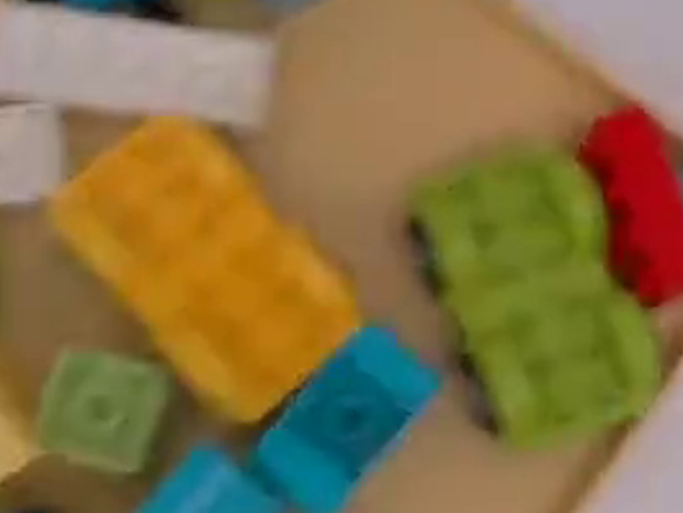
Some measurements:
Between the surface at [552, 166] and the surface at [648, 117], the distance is 37 millimeters.
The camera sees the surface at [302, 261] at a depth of 317 millimeters.
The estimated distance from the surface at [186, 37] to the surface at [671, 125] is 175 millimeters.
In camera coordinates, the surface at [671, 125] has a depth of 364 millimeters.
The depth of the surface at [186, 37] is 350 millimeters.
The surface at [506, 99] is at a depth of 362 millimeters.
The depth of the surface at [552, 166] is 326 millimeters.
